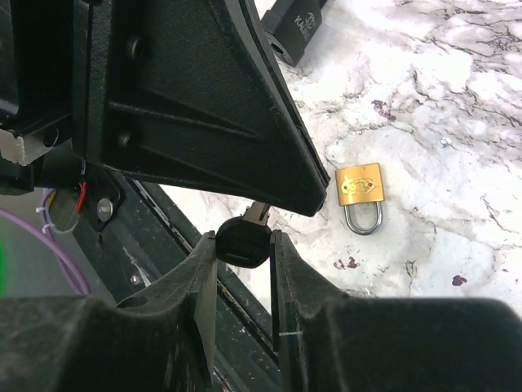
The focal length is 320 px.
Q: If a lamp at the camera lit two equally pale objects, which would get less light, the small brass padlock at 360,189 or the key at 242,242?
Options: the small brass padlock | the key
A: the small brass padlock
Q: Which is horizontally closer to the right edge of the image, the key at 242,242 or the small brass padlock at 360,189?
Options: the small brass padlock | the key
A: the small brass padlock
Q: Which direction would be a mistaken instruction for sliding from the key at 242,242 over to the small brass padlock at 360,189 in this image, left or right?
Options: right | left
A: left
Q: If the camera fired its flash, would the key at 242,242 catch less of that light than the small brass padlock at 360,189?
Options: yes | no
A: no
